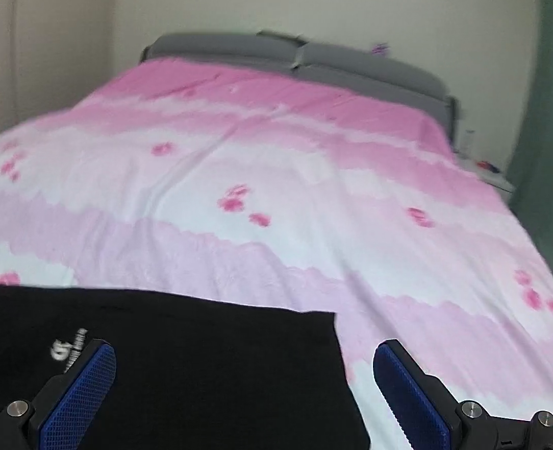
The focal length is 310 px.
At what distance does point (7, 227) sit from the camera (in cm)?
37.9

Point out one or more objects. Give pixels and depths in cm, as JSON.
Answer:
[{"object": "grey headboard", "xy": [342, 65], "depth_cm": 154.4}, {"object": "bed cover", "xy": [291, 203], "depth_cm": 51.3}]

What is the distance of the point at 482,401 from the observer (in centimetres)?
25.8

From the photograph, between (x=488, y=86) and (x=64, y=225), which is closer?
(x=64, y=225)

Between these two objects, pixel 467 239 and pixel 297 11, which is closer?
pixel 467 239

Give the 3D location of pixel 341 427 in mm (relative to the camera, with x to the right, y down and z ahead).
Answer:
(62, 178, 234)

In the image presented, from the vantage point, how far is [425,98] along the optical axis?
150.7cm

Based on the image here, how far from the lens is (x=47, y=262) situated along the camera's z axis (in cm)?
33.2

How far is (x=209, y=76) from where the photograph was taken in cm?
124.8

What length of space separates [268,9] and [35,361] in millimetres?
2062

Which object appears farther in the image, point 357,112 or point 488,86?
point 488,86

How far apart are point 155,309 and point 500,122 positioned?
2.303 meters

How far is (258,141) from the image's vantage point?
0.751 metres

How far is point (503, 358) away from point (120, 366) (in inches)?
17.64

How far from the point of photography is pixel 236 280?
0.358 metres

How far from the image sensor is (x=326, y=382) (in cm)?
27.3

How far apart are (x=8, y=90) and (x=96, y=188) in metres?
1.366

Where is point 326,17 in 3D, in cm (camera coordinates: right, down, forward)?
(33.9, -127.4, 161.6)
